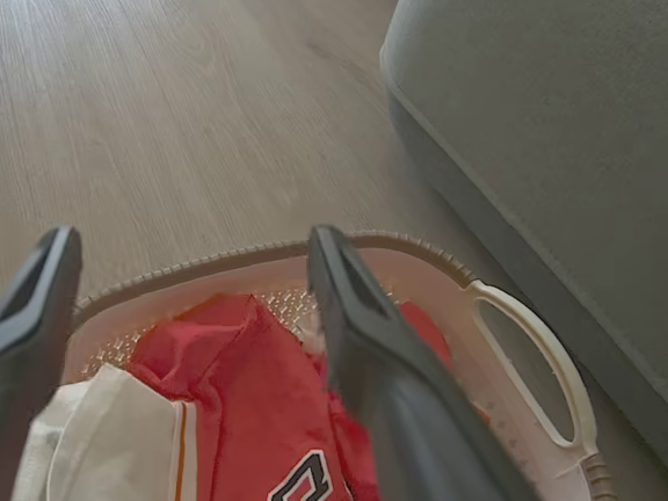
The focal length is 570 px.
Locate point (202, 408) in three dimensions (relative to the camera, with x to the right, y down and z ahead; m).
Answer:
(-0.079, 0.094, 0.340)

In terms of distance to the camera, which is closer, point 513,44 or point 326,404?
point 326,404

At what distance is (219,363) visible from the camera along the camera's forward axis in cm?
35.0

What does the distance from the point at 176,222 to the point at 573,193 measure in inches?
13.76

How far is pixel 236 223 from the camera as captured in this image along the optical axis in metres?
0.583

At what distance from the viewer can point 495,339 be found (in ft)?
1.305

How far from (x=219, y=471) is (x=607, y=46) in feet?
1.192

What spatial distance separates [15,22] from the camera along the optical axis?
27.27 inches

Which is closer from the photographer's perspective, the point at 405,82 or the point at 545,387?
the point at 545,387

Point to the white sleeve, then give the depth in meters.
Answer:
[103,485], 0.282 meters

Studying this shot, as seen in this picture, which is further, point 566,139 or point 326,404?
point 566,139

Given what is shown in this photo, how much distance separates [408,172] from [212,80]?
0.893 feet

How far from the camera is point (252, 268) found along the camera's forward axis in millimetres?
385

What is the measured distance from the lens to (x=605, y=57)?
0.401m

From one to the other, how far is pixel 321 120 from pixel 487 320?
38.0cm

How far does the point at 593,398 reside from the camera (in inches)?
22.05

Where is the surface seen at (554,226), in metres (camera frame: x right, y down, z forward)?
(0.163, -0.020, 0.472)

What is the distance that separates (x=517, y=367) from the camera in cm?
40.1
